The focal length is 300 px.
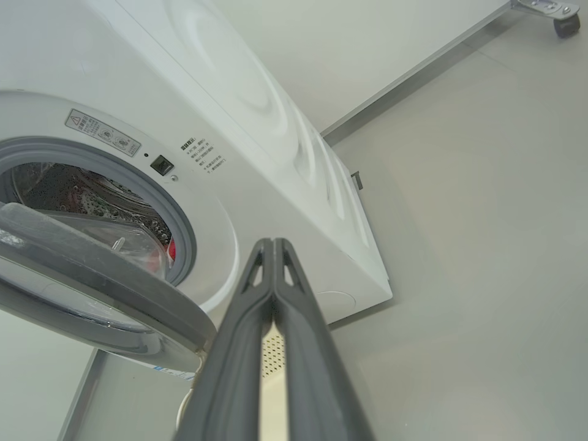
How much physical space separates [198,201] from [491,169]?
576 mm

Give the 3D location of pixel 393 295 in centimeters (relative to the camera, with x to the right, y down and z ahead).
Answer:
(19.0, 14.5, 59.9)

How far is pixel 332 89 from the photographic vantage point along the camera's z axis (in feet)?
2.921

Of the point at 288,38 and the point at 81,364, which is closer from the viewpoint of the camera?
the point at 288,38

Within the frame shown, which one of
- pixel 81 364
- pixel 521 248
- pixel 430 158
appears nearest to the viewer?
pixel 521 248

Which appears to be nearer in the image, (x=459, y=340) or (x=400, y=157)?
(x=459, y=340)

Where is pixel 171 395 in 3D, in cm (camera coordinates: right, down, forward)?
(-35.8, 51.1, 81.6)

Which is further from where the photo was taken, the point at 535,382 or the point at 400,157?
the point at 400,157

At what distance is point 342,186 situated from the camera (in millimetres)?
647

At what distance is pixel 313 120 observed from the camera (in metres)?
0.940

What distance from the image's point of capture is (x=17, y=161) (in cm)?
35.5

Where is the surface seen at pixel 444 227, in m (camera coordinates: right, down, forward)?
(0.292, 0.015, 0.629)

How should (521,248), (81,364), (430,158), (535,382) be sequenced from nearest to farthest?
(535,382), (521,248), (430,158), (81,364)

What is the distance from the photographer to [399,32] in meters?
0.826

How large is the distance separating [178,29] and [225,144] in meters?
0.165

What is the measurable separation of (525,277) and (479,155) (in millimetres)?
300

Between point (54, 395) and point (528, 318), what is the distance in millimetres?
1397

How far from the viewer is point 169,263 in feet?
1.745

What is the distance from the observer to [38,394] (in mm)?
917

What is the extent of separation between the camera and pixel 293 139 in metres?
0.529

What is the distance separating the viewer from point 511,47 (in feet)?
2.732

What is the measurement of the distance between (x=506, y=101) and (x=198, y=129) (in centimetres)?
71.3

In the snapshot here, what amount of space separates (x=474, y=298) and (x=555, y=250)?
0.439 ft
